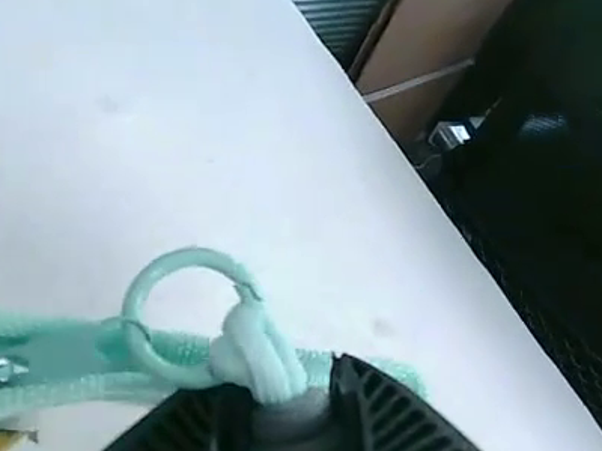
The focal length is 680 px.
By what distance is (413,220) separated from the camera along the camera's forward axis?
0.52 m

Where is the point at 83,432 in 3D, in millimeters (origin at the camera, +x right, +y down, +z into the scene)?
(-104, 99, 326)

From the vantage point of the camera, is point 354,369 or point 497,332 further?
point 497,332

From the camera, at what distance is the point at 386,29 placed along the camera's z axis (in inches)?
48.27

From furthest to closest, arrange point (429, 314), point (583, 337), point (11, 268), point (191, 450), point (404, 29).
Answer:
point (404, 29) > point (583, 337) > point (429, 314) > point (11, 268) > point (191, 450)

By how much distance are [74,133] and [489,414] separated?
0.32 metres

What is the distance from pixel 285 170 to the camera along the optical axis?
48.6 cm

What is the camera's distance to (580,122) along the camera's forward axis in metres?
0.53

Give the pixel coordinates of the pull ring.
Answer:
(181,299)

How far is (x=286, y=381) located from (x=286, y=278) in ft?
1.03

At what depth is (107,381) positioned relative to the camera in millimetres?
135

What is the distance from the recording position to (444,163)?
2.237ft

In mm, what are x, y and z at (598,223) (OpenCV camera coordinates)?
(247, -2, 556)

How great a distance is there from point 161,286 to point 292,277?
8.8 cm

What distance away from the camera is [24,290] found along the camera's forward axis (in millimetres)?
352

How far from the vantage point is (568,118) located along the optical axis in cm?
53.8

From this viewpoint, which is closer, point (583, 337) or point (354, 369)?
point (354, 369)

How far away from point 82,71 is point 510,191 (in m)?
0.39
